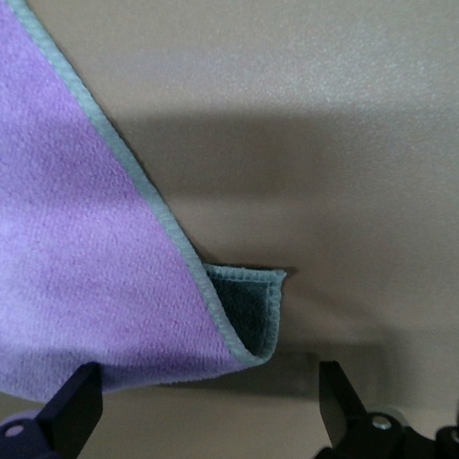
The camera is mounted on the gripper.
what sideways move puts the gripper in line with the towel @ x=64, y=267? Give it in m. Left by 0.057 metres
